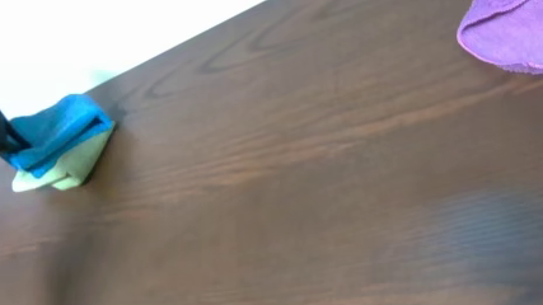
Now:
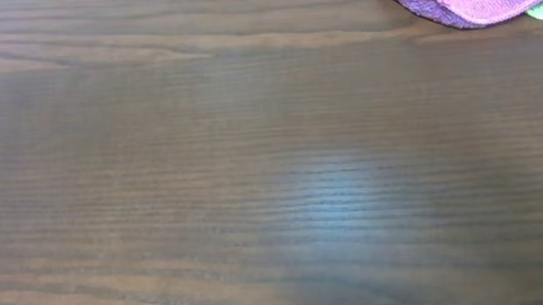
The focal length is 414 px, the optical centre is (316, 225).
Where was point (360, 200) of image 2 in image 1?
[494, 224]
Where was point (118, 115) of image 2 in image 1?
[317, 196]
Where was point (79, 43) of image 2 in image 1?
[277, 152]
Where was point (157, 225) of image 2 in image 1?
[363, 264]
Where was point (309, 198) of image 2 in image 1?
[458, 229]
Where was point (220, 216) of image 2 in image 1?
[401, 251]
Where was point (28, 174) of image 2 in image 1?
[276, 245]
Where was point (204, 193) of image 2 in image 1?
[387, 238]
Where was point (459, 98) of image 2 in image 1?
out of view
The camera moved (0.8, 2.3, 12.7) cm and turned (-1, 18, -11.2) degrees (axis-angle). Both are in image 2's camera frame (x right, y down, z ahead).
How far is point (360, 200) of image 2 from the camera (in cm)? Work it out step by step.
Match in image 1: (494, 224)
Lens distortion: small
Corrected for the turn = (494, 224) rotated by (1, -18, 11.2) degrees = (353, 237)
Shift in y = 237 − 200 = 37 px
Pixels from centre = 237 − 225 = 12 px
Depth = (focal length × move down − pixels from centre × move ahead) / shift = (414 × 2.3 − 12 × 12.7) / 37 = (952.2 − 152.4) / 37 = 799.8 / 37 = 21.6 cm
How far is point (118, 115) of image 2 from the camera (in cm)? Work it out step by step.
Match in image 1: (317, 196)
Lens distortion: small
Corrected for the turn = (317, 196) rotated by (1, -18, 11.2) degrees = (190, 175)
Shift in x = 190 − 118 = 72 px
Pixels from centre = 190 − 316 = -126 px
Depth = (focal length × move right − pixels from centre × move ahead) / shift = (414 × 0.8 − (-126) × 12.7) / 72 = (331.2 − (-1600.2)) / 72 = 1931.4 / 72 = 26.8 cm
